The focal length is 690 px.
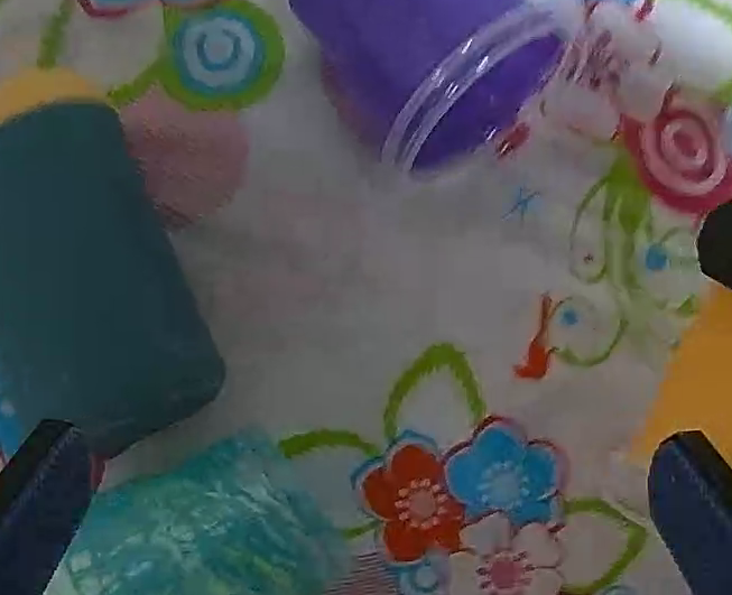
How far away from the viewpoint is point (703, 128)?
0.810 ft

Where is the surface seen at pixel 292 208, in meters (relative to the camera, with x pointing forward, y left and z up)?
(0.234, 0.025, 0.030)

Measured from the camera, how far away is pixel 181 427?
0.22m

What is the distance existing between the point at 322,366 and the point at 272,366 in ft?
0.05

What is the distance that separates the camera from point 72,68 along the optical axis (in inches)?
9.35

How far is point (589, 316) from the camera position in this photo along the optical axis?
23.3 cm

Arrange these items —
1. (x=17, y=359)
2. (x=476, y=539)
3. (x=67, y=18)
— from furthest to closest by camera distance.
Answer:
(x=67, y=18)
(x=476, y=539)
(x=17, y=359)

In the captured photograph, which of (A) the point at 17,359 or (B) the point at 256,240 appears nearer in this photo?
(A) the point at 17,359

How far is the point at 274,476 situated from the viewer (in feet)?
0.58

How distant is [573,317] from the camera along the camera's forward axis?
0.763 feet

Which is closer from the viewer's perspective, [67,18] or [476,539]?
[476,539]

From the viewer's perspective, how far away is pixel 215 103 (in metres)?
0.24

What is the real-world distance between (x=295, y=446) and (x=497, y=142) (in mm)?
128

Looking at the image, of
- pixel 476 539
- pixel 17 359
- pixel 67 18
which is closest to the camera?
pixel 17 359

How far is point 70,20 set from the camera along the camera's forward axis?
24.0 centimetres

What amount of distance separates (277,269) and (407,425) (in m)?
0.07

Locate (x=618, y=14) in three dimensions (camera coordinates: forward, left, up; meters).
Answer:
(0.253, -0.105, 0.115)

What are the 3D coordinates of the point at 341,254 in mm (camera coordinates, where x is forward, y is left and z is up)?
(232, 8, 14)

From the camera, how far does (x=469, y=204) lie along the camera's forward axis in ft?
0.78

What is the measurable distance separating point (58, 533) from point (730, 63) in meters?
0.29

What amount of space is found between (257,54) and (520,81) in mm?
97

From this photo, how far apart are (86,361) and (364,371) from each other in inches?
3.60
